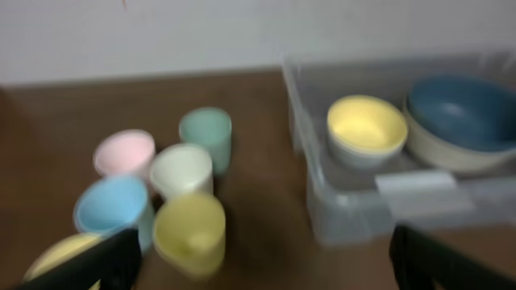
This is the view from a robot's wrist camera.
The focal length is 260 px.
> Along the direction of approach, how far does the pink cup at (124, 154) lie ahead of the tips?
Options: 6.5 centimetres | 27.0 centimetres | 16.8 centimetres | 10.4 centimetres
27.0 centimetres
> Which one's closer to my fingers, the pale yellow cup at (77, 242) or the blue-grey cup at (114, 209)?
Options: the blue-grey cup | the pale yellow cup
the pale yellow cup
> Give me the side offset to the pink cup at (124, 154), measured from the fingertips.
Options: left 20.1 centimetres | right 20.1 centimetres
left 20.1 centimetres
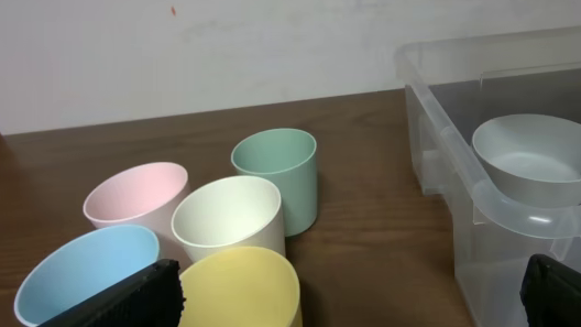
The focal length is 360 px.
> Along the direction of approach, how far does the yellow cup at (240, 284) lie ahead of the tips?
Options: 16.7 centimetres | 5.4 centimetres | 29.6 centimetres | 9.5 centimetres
9.5 centimetres
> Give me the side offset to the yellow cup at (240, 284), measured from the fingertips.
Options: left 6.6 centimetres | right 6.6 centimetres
left 6.6 centimetres
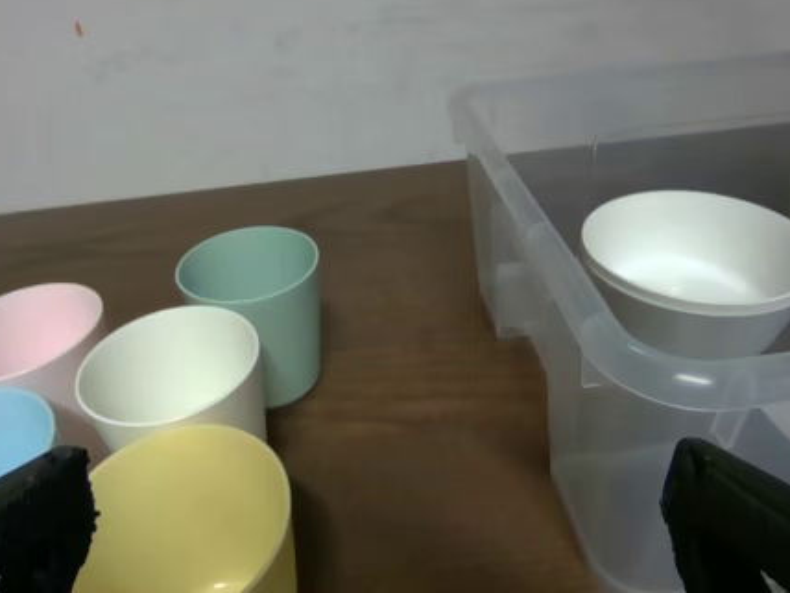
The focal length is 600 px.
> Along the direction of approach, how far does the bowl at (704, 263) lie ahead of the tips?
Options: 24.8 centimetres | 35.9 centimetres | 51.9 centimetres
24.8 centimetres
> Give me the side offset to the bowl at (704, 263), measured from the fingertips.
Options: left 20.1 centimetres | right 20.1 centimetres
right 20.1 centimetres
